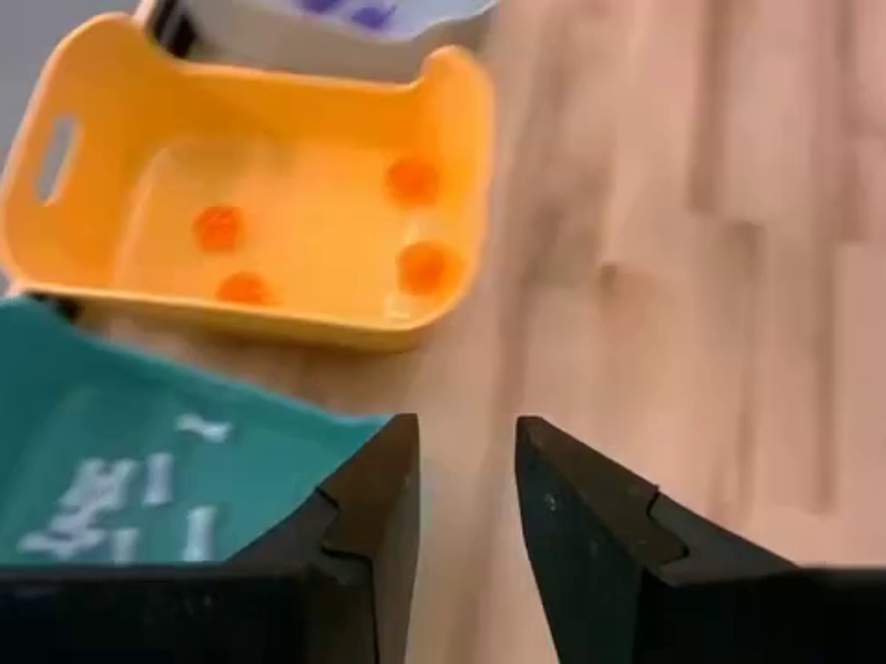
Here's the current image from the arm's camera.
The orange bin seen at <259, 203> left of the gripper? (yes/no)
Yes
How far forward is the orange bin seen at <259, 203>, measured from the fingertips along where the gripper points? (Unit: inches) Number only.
9.6
